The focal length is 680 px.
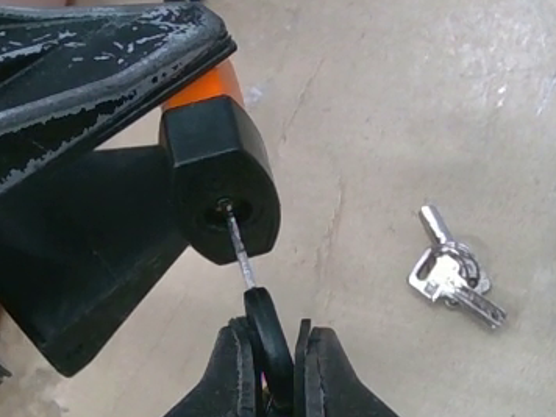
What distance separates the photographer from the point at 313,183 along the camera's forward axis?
0.301 m

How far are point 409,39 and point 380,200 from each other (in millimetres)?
69

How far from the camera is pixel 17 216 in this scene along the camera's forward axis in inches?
7.22

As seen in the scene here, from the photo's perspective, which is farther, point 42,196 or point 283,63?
point 283,63

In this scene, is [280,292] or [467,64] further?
[280,292]

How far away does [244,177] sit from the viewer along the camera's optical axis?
14.5 cm

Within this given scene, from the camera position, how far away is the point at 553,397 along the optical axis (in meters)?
0.233

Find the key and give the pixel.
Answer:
(255,300)

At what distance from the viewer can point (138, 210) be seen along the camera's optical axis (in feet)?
0.594

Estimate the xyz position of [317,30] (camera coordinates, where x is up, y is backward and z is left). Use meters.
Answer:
(0.082, -0.312, -0.018)

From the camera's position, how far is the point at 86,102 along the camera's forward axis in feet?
0.446

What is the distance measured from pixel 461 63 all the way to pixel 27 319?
190 mm

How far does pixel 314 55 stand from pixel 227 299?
0.120 meters

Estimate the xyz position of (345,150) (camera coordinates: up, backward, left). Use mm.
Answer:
(25, -295, -30)

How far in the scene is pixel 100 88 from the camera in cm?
13.7

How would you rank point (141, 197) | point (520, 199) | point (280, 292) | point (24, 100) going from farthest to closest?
point (280, 292) → point (520, 199) → point (141, 197) → point (24, 100)

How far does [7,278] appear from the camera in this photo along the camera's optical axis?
6.94 inches

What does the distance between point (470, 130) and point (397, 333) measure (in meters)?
0.085
